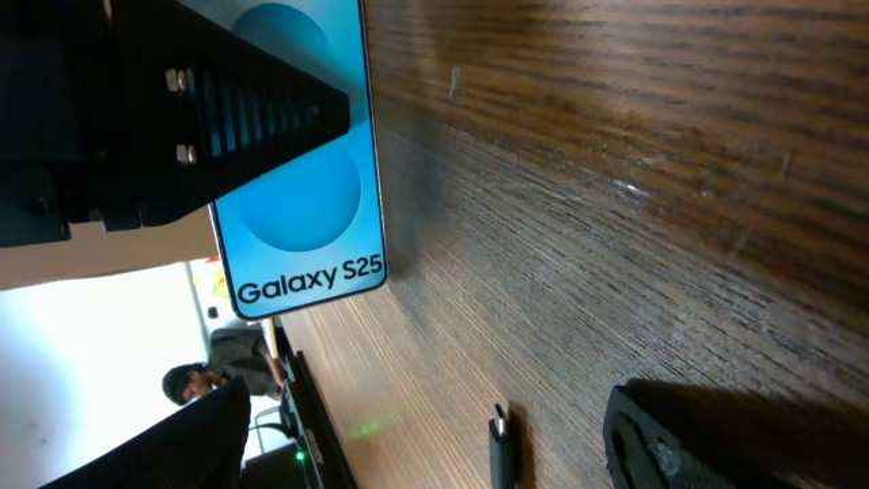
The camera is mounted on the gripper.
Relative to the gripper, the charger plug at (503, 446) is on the right.
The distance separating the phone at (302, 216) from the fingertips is 11 cm.
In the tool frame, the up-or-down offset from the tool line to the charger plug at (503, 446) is 4 cm down.
